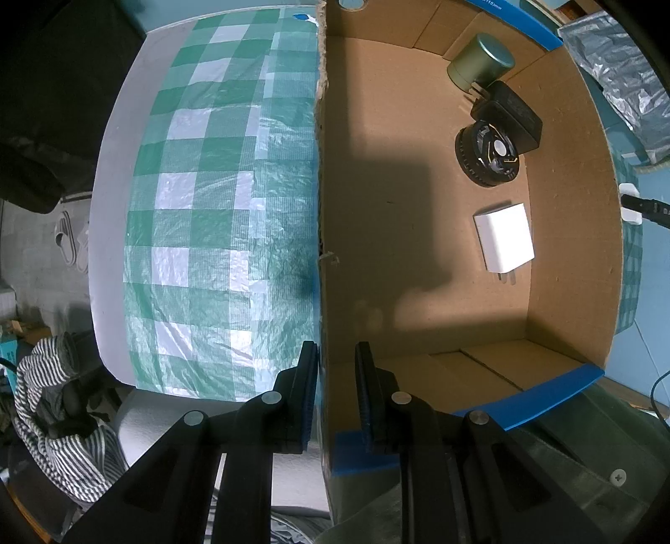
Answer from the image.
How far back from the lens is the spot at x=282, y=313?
0.183 metres
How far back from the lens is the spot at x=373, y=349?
0.193 metres
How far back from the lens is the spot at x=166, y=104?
0.150 metres
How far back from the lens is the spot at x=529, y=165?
0.187 metres
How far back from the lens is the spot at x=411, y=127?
0.177 metres
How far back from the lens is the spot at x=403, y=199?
0.183 metres
